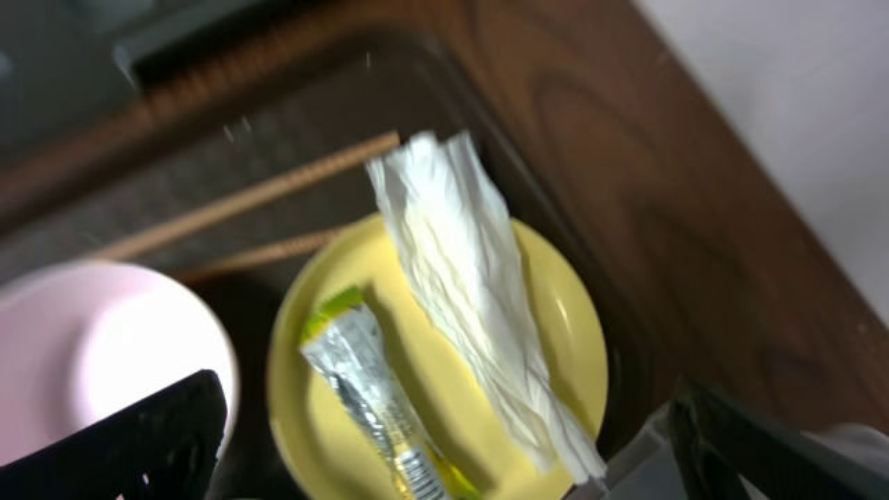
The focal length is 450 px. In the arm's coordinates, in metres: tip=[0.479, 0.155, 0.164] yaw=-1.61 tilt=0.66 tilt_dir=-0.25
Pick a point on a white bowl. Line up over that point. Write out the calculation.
White bowl: pixel (109, 332)
Where the gripper would land: (394, 372)
Gap right in the picture ≈ -0.152 m
Gap up in the picture ≈ 0.018 m
Picture right, in the arm's axes = (cos(yaw), sin(yaw)) = (cos(-1.61), sin(-1.61)) = (-0.039, -0.999)
Picture up, in the arm's axes = (-sin(yaw), cos(yaw)) = (0.999, -0.039)
Move = gap right · picture right + gap up · picture up = -0.152 · (-0.039, -0.999) + 0.018 · (0.999, -0.039) = (0.024, 0.151) m
Goal = tip + move = (0.479, 0.155) + (0.024, 0.151) = (0.503, 0.306) m
Distance to move = √(0.024² + 0.151²) = 0.153 m
Lined up already (within 0.02 m)? 0.153 ≥ 0.02, so no
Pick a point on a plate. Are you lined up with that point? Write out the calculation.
Plate: pixel (335, 464)
Where the gripper would land: (394, 372)
Gap right in the picture ≈ -0.029 m
Gap up in the picture ≈ -0.051 m
Picture right, in the arm's axes = (cos(yaw), sin(yaw)) = (cos(-1.61), sin(-1.61)) = (-0.039, -0.999)
Picture up, in the arm's axes = (-sin(yaw), cos(yaw)) = (0.999, -0.039)
Move = gap right · picture right + gap up · picture up = -0.029 · (-0.039, -0.999) + (-0.051) · (0.999, -0.039) = (-0.050, 0.031) m
Goal = tip + move = (0.479, 0.155) + (-0.050, 0.031) = (0.429, 0.186) m
Distance to move = √((-0.050)² + 0.031²) = 0.059 m
Lined up (within 0.02 m)? 0.059 ≥ 0.02, so no
